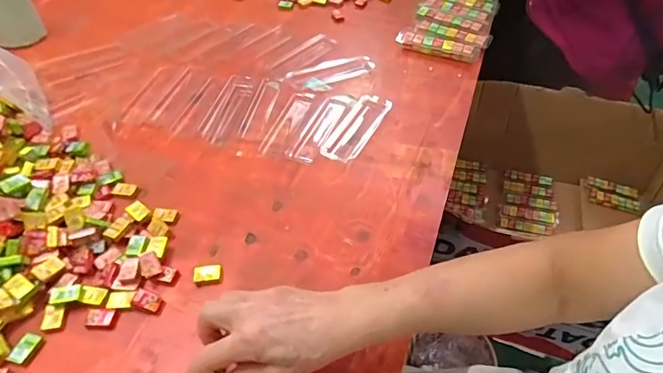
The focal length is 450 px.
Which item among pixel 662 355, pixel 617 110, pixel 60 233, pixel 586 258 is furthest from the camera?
pixel 617 110

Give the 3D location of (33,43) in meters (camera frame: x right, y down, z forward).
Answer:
(-0.479, -0.234, 0.791)

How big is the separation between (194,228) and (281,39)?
0.389 m

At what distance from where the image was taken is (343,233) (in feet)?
1.704

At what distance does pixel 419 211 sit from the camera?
1.766 feet

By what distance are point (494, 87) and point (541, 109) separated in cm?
11.5

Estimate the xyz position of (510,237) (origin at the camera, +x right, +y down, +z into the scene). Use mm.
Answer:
(300, 85, 727)

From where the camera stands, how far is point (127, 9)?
86.6cm

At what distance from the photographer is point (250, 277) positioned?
493 mm

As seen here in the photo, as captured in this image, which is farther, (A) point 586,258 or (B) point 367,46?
(B) point 367,46

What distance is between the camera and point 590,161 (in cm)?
100.6

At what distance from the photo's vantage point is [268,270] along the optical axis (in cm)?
49.8

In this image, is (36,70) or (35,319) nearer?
(35,319)

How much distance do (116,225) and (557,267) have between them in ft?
1.493

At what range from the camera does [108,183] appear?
1.895ft

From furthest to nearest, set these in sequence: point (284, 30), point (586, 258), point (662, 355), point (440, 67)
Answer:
point (284, 30) > point (440, 67) > point (586, 258) > point (662, 355)

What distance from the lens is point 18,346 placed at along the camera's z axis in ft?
1.476

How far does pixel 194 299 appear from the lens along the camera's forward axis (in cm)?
48.0

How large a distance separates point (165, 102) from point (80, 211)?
210 mm

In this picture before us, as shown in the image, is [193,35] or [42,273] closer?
[42,273]

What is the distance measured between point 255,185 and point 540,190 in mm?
771

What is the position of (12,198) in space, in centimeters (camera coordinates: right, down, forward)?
(-33.0, 1.2, 51.5)

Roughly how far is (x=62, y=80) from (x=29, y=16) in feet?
0.472
